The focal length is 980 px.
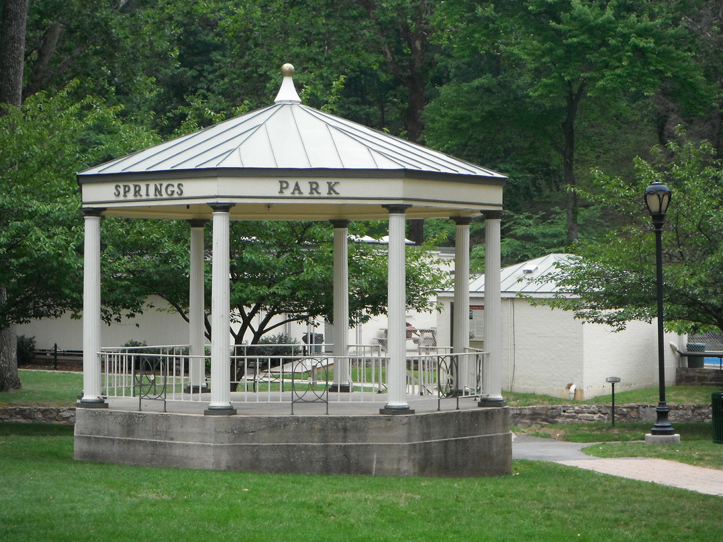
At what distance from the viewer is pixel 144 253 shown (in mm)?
19499

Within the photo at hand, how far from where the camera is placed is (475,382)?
1452cm

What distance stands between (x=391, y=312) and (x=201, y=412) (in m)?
2.95

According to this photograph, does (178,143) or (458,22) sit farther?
(458,22)

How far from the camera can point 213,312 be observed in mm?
12773

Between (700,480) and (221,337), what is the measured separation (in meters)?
6.93

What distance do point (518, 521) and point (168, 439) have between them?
16.8ft

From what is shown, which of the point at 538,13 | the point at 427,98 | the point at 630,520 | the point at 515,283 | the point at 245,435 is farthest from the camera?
the point at 427,98

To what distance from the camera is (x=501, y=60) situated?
47.0 m

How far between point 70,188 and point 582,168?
32.4 m

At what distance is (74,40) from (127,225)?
1291 centimetres

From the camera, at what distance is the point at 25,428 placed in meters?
20.0

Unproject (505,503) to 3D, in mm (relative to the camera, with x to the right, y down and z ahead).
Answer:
(1602, 2581, 10922)

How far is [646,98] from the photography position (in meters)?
42.4

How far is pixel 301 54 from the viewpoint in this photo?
4481 centimetres

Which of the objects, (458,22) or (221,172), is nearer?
(221,172)

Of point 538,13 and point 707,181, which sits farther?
point 538,13

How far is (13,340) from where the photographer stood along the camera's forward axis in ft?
85.9

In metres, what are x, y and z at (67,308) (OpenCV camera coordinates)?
(-5.63, 0.73, 18.86)

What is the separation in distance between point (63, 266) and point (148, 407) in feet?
11.8

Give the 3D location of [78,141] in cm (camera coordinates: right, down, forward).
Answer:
(-997, -456, 3472)

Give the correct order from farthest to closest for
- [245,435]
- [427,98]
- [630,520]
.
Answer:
[427,98]
[245,435]
[630,520]

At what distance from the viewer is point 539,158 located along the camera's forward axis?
159 feet
